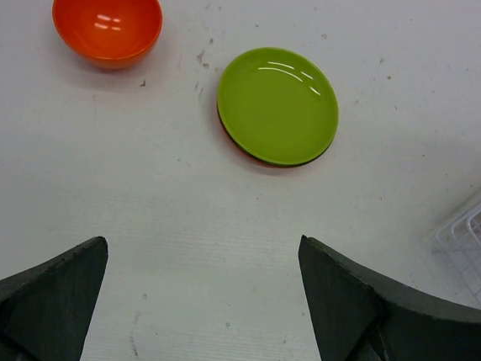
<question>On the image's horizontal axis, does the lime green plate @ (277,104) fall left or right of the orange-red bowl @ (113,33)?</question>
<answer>right</answer>
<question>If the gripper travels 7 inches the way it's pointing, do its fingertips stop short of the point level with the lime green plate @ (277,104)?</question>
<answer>Yes.</answer>
